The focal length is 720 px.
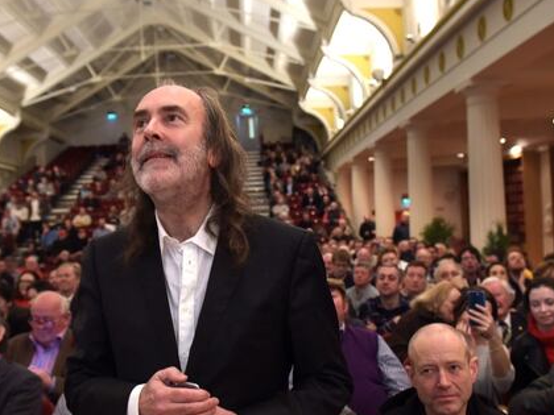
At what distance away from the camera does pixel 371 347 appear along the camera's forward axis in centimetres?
431

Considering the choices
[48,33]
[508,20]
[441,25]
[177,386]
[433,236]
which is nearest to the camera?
[177,386]

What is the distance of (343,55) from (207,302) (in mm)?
20343

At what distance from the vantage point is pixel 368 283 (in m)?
7.32

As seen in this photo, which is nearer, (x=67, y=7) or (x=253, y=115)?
(x=67, y=7)

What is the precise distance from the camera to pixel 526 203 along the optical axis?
73.2 ft

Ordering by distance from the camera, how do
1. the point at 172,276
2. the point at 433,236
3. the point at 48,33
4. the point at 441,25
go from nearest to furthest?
the point at 172,276, the point at 441,25, the point at 433,236, the point at 48,33

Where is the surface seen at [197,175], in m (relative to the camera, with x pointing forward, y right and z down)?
(1.57, -0.17, -0.07)

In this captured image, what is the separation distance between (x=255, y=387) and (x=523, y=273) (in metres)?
7.37

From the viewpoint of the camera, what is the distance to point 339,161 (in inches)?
1113

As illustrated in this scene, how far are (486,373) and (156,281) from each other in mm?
2617

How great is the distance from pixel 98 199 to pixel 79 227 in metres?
7.42

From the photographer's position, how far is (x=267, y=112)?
40937 mm

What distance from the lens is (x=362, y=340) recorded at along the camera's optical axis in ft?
14.1

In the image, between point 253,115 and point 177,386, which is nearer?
point 177,386

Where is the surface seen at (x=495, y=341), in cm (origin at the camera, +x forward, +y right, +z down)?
(362, 108, 67)

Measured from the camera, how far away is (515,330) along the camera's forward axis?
5.66 m

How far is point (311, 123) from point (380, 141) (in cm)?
1712

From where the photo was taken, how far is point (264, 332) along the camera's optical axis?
4.90ft

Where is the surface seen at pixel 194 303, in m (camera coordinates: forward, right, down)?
(1.53, -0.18, 0.21)

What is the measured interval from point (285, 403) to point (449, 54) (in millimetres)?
11292

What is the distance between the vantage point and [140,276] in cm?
156

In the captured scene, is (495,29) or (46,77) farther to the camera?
(46,77)
